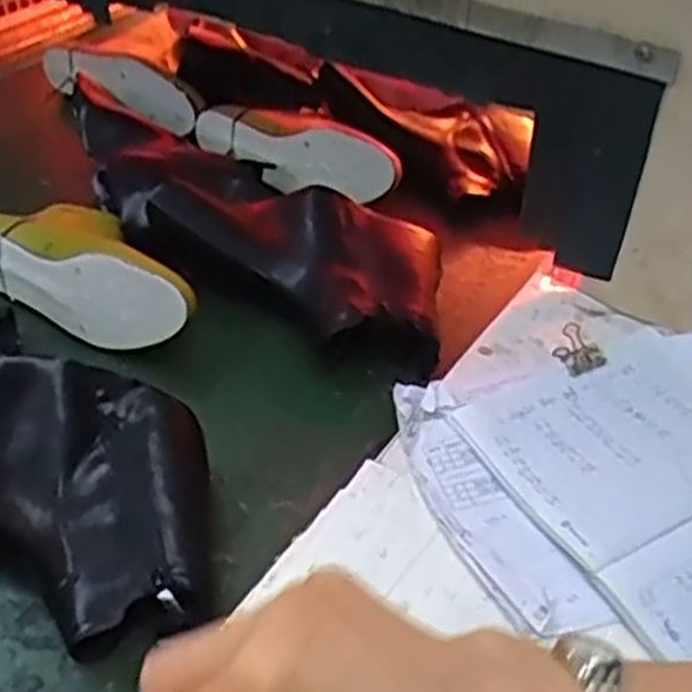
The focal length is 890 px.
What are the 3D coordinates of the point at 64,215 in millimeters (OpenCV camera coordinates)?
(-256, -119, 817)

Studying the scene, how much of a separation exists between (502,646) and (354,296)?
0.426 m

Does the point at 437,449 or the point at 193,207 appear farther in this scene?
the point at 193,207

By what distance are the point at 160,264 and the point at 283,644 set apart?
0.469 m

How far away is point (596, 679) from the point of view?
0.320m

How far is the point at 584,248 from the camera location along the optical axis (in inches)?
31.15

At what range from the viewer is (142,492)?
1.824 feet

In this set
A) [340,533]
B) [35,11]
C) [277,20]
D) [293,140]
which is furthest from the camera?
[35,11]

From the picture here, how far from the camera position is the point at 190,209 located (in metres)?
0.795

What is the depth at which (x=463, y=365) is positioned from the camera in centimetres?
68.0

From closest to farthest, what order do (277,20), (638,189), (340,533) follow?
(340,533) < (638,189) < (277,20)

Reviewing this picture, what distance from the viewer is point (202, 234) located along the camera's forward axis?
2.576 feet

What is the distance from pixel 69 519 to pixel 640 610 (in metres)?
0.352

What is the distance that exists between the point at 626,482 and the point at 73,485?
1.185 feet

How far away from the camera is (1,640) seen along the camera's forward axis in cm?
54.8

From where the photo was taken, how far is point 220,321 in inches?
29.78

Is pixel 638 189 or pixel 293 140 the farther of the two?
pixel 293 140

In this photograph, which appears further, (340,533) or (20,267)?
(20,267)

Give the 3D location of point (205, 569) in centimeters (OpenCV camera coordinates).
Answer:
(-8.8, 14.0, 56.2)

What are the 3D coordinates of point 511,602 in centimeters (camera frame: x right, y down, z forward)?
(9.9, 15.4, 52.8)

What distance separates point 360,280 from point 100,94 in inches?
15.61

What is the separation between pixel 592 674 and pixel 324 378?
0.437 m

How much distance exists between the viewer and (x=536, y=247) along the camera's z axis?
817 mm
